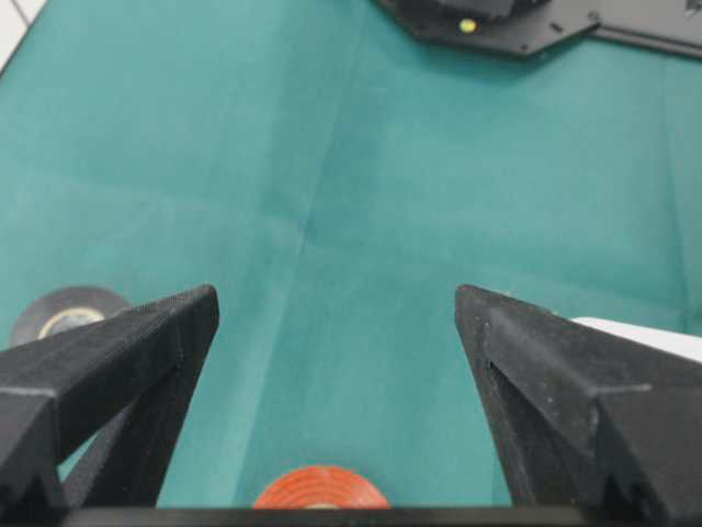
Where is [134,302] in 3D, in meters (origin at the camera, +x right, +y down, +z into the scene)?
(-0.118, 0.016, 0.394)

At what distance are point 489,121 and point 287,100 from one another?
142mm

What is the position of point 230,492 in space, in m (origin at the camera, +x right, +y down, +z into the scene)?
(-0.057, 0.106, 0.345)

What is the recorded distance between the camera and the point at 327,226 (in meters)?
0.437

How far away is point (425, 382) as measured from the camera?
1.271 ft

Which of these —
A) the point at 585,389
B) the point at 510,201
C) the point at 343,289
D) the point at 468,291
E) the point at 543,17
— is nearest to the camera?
the point at 585,389

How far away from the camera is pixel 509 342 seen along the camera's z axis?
0.118m

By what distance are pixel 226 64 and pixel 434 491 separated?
0.323 meters

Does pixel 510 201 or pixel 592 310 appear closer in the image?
pixel 592 310

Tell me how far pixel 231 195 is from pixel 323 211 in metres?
0.057

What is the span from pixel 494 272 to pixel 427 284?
4.3cm

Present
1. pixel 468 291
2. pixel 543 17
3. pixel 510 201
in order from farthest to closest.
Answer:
pixel 543 17 → pixel 510 201 → pixel 468 291

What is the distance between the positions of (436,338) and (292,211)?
11.9 centimetres

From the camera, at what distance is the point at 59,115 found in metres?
0.459

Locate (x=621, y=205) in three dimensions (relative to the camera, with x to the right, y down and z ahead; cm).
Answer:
(18.2, -4.5, 47.3)

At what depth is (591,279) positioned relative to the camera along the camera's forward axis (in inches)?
17.23

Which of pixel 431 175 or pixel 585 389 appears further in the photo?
pixel 431 175

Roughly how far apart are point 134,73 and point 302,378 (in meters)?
0.252

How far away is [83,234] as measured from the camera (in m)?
0.414

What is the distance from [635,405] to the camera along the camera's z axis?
0.084 metres

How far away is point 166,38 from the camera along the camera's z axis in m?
0.509

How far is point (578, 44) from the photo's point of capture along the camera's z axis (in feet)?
1.842

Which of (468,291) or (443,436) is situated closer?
(468,291)
